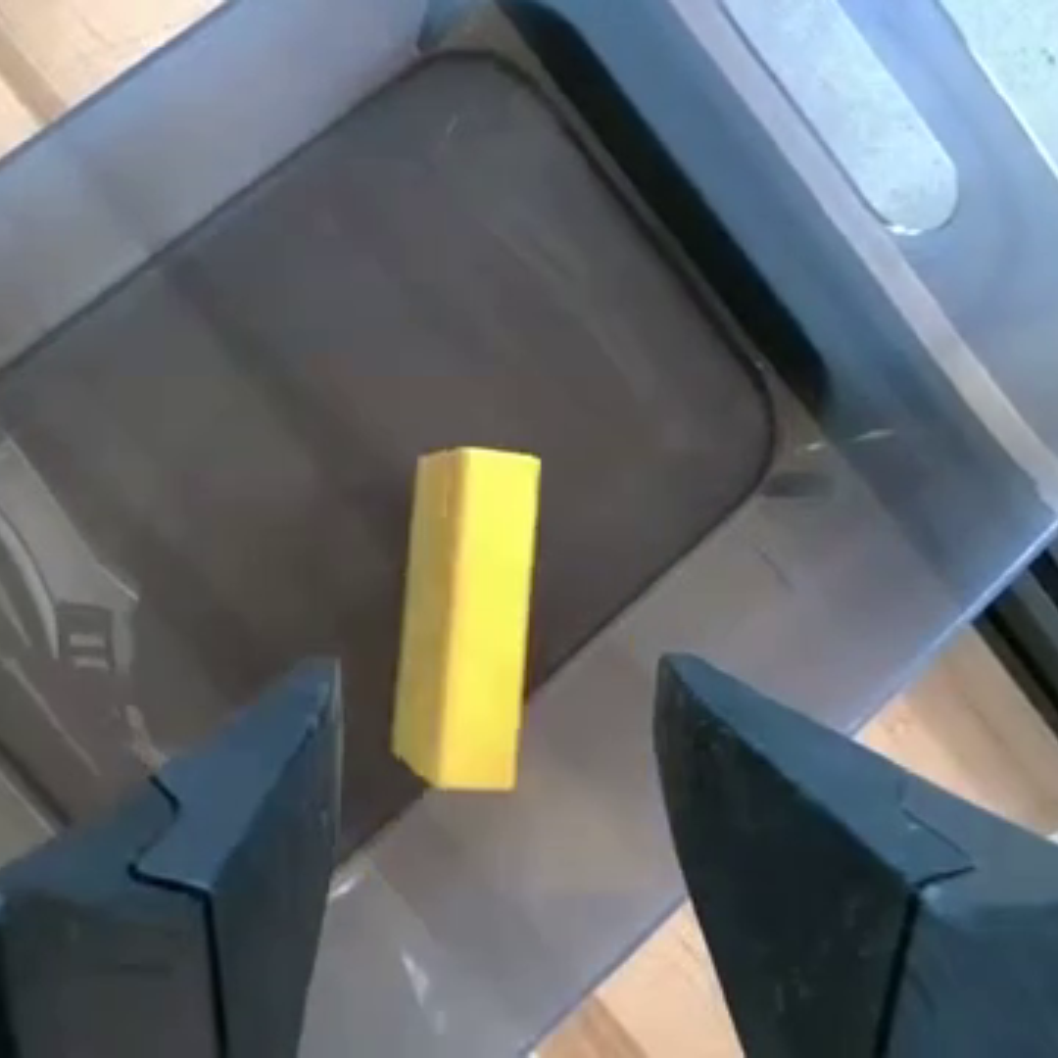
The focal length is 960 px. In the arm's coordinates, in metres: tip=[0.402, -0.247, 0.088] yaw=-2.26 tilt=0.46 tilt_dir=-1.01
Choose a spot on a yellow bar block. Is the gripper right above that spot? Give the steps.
Yellow bar block: at (462, 615)
Spot straight below the gripper: (419, 661)
Error right in the image ~ 0.007 m
Error up in the image ~ 0.009 m
Image right, in the arm's axes = (cos(yaw), sin(yaw)) = (cos(-2.26), sin(-2.26)) = (-0.636, -0.772)
Image up, in the arm's axes = (-sin(yaw), cos(yaw)) = (0.772, -0.636)
Move = error right * image right + error up * image up = 0.007 * (-0.636, -0.772) + 0.009 * (0.772, -0.636) = (0.002, -0.011) m
Goal = tip + move = (0.402, -0.247) + (0.002, -0.011) = (0.404, -0.258) m
Length of the move = sqrt(0.002**2 + (-0.011)**2) = 0.011 m
Lined up (within 0.02 m)? 0.011 < 0.02, so yes
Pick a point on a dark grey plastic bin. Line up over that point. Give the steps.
Dark grey plastic bin: at (841, 351)
Spot straight below the gripper: (419, 661)
Error right in the image ~ 0.090 m
Error up in the image ~ 0.062 m
Image right, in the arm's axes = (cos(yaw), sin(yaw)) = (cos(-2.26), sin(-2.26)) = (-0.636, -0.772)
Image up, in the arm's axes = (-sin(yaw), cos(yaw)) = (0.772, -0.636)
Move = error right * image right + error up * image up = 0.090 * (-0.636, -0.772) + 0.062 * (0.772, -0.636) = (-0.009, -0.109) m
Goal = tip + move = (0.402, -0.247) + (-0.009, -0.109) = (0.393, -0.356) m
Length of the move = sqrt((-0.009)**2 + (-0.109)**2) = 0.109 m
Lined up already (within 0.02 m)? 0.109 >= 0.02, so no
